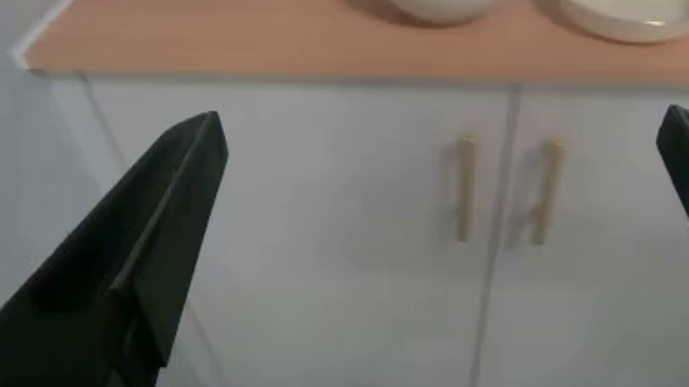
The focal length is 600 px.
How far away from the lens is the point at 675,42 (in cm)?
45.1

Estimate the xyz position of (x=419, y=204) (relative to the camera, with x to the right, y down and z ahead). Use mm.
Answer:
(69, 9, 539)

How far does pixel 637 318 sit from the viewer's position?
0.624 m

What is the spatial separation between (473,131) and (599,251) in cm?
19.6

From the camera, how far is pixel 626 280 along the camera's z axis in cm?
58.2

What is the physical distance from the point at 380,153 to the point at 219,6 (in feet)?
0.628

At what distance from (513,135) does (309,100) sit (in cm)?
16.6

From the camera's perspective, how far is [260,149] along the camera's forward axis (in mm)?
518

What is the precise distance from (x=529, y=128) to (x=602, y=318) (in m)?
0.287

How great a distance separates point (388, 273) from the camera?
0.617 m

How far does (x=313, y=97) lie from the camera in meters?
0.470

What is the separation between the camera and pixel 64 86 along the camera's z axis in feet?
1.568

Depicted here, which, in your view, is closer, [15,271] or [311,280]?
[15,271]

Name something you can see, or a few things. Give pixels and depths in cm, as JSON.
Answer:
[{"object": "cabinet", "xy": [368, 238], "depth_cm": 58.3}]

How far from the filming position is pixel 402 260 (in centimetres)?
60.0

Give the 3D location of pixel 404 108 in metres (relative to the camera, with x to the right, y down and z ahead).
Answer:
(0.048, -0.068, 0.465)

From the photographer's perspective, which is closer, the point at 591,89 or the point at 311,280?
the point at 591,89
